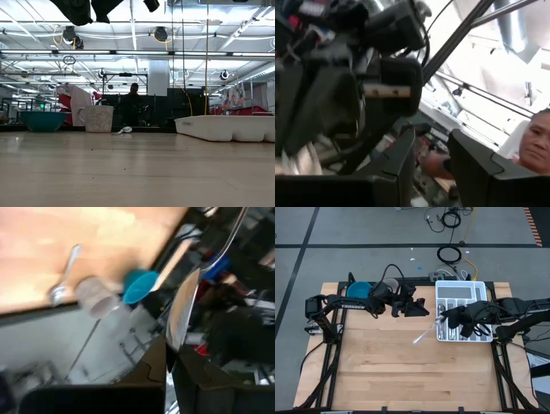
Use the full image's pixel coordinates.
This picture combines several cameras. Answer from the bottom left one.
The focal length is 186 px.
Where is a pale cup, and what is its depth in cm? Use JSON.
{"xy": [96, 296], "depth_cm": 50.7}
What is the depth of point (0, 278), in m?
0.37
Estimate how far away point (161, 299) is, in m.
2.74
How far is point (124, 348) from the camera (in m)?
4.69
